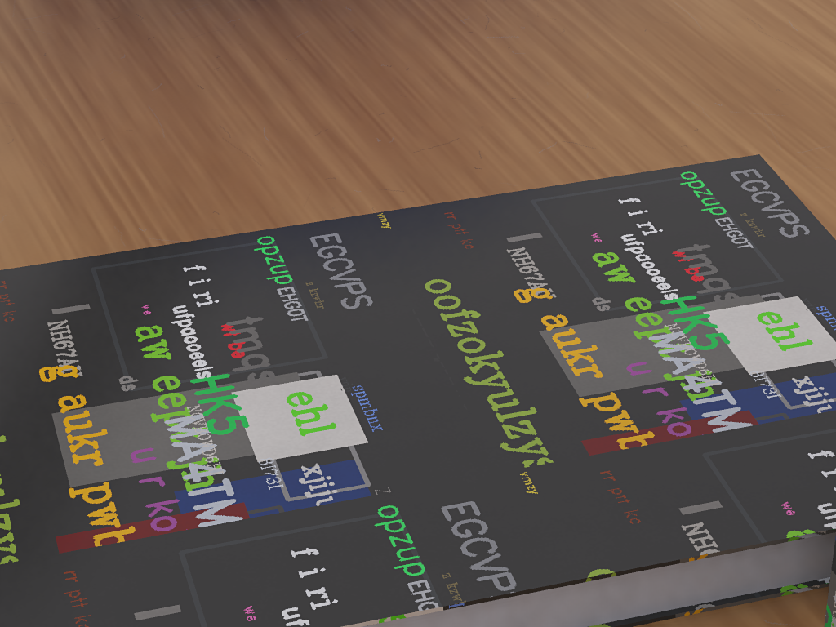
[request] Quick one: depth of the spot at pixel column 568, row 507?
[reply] 42 cm
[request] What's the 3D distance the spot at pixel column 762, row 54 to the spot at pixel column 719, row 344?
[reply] 18 cm
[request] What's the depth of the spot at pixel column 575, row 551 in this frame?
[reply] 41 cm
